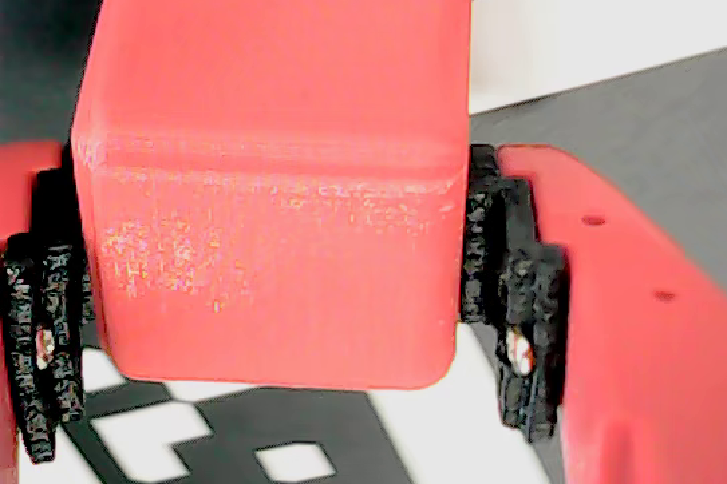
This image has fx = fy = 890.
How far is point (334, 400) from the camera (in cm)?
20.2
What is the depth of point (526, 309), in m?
0.106
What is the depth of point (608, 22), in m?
0.156
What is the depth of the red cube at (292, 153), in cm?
11.3
